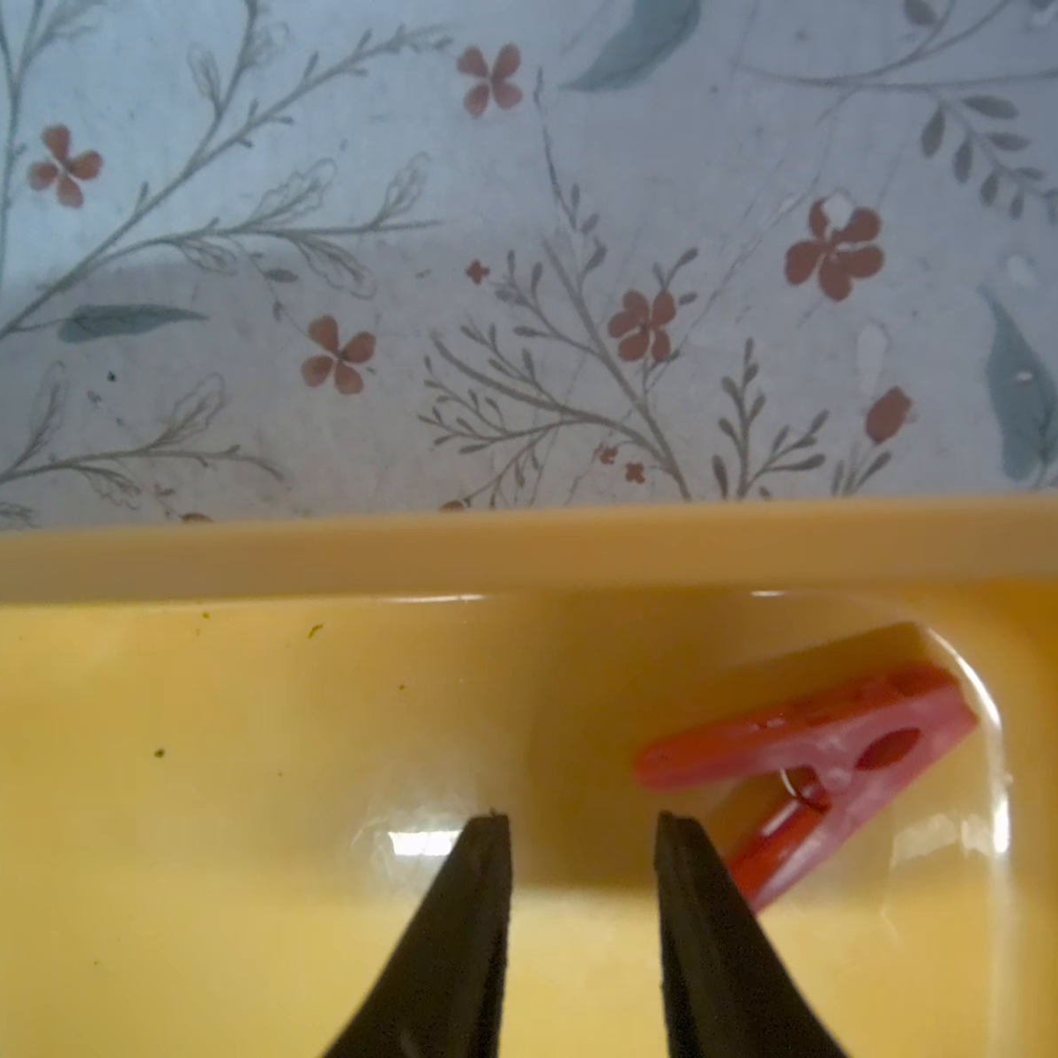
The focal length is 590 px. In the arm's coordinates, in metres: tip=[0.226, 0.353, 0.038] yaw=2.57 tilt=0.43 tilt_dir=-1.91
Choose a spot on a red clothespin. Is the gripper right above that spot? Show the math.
Red clothespin: pixel (854, 740)
Going straight down, the gripper lands at: (593, 798)
Gap right in the image: about 0.046 m
Gap up in the image: about 0.014 m
Image right, in the arm's axes = (cos(yaw), sin(yaw)) = (cos(2.57), sin(2.57)) = (-0.841, 0.541)
Image up, in the arm's axes = (-sin(yaw), cos(yaw)) = (-0.541, -0.841)
Move = gap right * image right + gap up * image up = 0.046 * (-0.841, 0.541) + 0.014 * (-0.541, -0.841) = (-0.046, 0.013) m
Target = tip + move = (0.226, 0.353) + (-0.046, 0.013) = (0.180, 0.366) m
Distance to move = sqrt((-0.046)^2 + 0.013^2) = 0.048 m
Lined up (within 0.02 m)? 0.048 >= 0.02, so no
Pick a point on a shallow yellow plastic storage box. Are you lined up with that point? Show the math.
Shallow yellow plastic storage box: pixel (120, 769)
Going straight down, the gripper lands at: (593, 798)
Gap right in the image: about -0.094 m
Gap up in the image: about 0.002 m
Image right, in the arm's axes = (cos(yaw), sin(yaw)) = (cos(2.57), sin(2.57)) = (-0.841, 0.541)
Image up, in the arm's axes = (-sin(yaw), cos(yaw)) = (-0.541, -0.841)
Move = gap right * image right + gap up * image up = -0.094 * (-0.841, 0.541) + 0.002 * (-0.541, -0.841) = (0.078, -0.053) m
Target = tip + move = (0.226, 0.353) + (0.078, -0.053) = (0.304, 0.300) m
Distance to move = sqrt(0.078^2 + (-0.053)^2) = 0.094 m
Lined up (within 0.02 m)? 0.094 >= 0.02, so no
